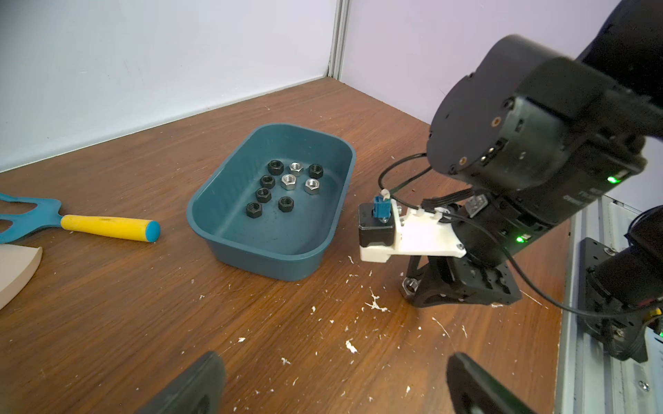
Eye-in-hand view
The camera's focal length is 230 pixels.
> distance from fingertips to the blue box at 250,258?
171 mm.
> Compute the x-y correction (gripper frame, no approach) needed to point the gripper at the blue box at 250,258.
Left by 85 mm, down by 51 mm.
